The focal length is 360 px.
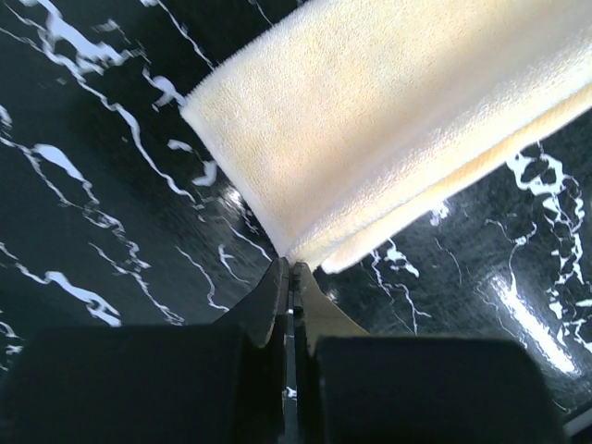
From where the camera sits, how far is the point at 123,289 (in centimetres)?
21.4

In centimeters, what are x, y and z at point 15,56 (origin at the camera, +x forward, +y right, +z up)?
(17.2, -13.6, 8.1)

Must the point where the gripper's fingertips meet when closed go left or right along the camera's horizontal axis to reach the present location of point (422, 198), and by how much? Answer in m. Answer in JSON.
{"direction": "right", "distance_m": 0.071}

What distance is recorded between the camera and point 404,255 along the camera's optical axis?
21.7cm

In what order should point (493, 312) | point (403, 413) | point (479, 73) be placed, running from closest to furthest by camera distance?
point (403, 413), point (479, 73), point (493, 312)

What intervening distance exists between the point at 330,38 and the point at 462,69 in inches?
2.49

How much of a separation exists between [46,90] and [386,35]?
0.17 metres

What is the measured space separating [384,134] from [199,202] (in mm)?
104

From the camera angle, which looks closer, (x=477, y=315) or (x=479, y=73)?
(x=479, y=73)

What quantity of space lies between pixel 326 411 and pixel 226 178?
0.18 m

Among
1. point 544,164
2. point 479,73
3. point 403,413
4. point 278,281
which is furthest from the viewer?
point 544,164

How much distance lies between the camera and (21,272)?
20.7 cm

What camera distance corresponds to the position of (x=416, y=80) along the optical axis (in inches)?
6.71

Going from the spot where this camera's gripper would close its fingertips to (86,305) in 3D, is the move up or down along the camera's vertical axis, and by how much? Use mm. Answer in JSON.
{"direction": "down", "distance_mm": 29}

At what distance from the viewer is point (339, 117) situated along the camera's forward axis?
0.17m

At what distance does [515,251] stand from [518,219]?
21mm

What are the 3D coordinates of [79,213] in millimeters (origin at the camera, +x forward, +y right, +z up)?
(198, -121, 7)

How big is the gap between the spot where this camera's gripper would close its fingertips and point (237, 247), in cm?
6.9

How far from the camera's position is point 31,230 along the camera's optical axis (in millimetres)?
200

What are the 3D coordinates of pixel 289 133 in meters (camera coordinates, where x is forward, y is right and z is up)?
(0.177, -0.004, 0.045)

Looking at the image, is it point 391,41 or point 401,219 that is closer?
point 391,41

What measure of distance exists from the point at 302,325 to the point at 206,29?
6.10 inches

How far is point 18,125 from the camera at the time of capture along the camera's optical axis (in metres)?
0.18

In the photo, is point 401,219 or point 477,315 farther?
point 477,315

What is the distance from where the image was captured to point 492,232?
0.22m

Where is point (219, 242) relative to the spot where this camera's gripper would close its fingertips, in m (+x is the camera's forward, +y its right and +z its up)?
(0.059, -0.043, 0.009)

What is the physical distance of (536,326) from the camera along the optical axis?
240 mm
